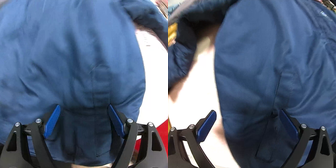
**Question:** Range to the navy jacket @ x=273, y=64? [cm] Digits only.
**Answer:** 12.5

**Question:** Range to point x=300, y=84? [cm] Digits only.
**Answer:** 12.4

**Question:** Range to point x=190, y=76? [cm] Digits only.
**Answer:** 16.0

